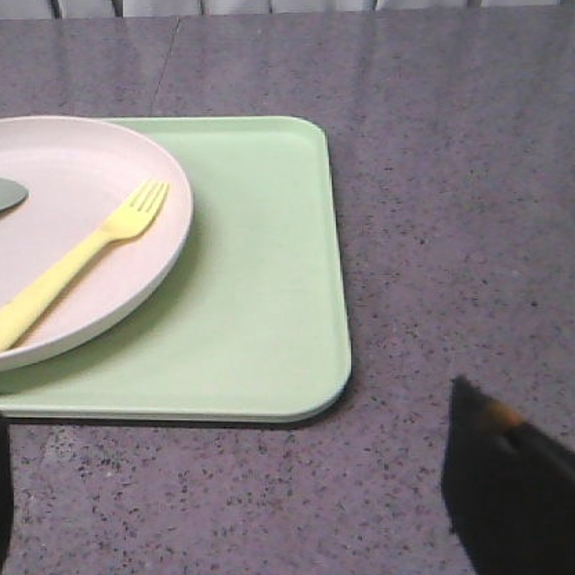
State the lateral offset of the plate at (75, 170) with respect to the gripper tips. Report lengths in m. 0.095 m to the left
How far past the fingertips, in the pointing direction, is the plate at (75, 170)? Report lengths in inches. about 13.8 in
